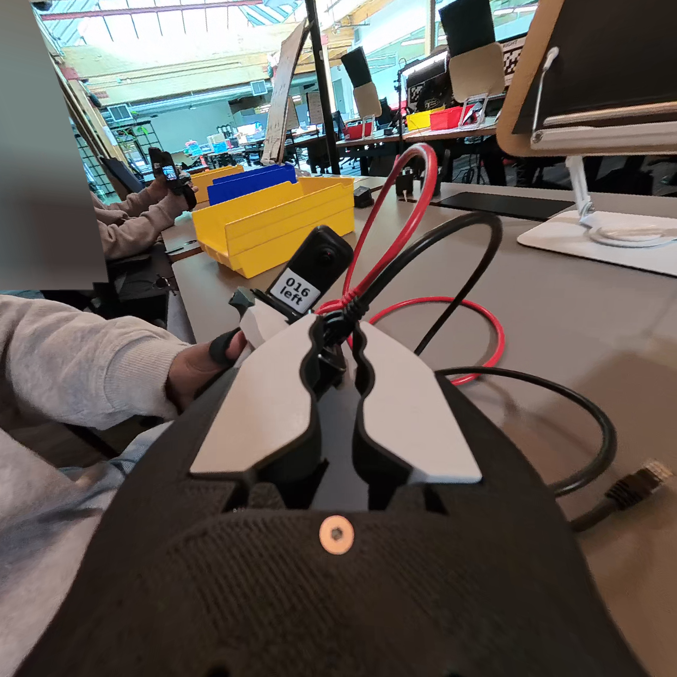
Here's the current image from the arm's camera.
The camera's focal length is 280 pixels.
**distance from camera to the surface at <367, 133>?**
About 264.1 cm

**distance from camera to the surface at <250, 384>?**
About 8.9 cm

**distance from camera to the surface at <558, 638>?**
About 4.0 cm

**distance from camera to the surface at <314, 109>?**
About 354.2 cm

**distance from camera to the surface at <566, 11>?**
About 32.1 cm

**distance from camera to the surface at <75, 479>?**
About 26.5 cm

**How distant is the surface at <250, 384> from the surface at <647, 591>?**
About 21.2 cm

